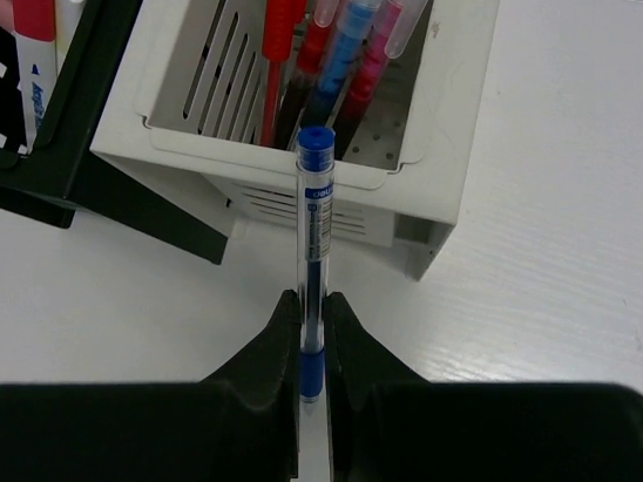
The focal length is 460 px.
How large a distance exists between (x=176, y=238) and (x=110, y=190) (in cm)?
5.5

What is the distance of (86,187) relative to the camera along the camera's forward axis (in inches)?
5.51

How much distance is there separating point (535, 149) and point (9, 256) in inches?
12.22

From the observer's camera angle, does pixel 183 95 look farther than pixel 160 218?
No

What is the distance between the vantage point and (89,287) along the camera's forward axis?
10.44 inches

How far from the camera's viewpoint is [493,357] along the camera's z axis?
0.23m

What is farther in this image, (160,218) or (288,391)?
(160,218)

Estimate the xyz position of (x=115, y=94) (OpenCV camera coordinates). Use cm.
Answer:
(-6.1, -4.3, 13.6)

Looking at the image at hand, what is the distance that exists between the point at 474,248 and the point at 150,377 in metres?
0.18

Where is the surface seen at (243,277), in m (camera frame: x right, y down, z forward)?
(-0.043, 0.020, 0.253)

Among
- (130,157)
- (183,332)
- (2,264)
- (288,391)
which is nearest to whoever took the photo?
(288,391)

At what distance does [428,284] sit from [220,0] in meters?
0.16

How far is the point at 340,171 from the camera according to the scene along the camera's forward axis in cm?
12.2

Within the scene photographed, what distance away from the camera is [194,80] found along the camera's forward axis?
0.15 m

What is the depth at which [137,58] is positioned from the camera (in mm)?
137

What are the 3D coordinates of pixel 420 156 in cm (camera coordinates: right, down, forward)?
(2.6, -2.2, 12.0)

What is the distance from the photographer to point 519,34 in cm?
26.1

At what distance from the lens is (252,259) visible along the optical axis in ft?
0.83

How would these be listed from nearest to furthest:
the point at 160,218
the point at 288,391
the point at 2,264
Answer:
the point at 288,391 → the point at 160,218 → the point at 2,264

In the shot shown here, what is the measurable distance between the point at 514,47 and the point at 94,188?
0.23 m

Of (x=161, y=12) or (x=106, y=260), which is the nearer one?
(x=161, y=12)

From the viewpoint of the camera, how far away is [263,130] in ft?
0.60
